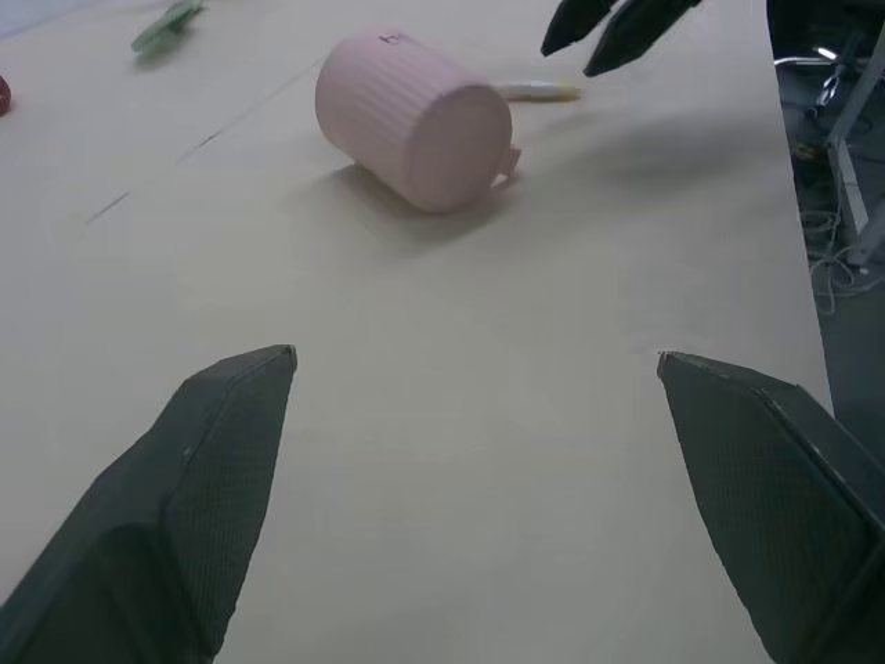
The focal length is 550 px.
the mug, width Just about 2.6 in.
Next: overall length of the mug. About 4.2 in, I think.
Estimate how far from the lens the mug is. The mug sits about 9.7 in away.
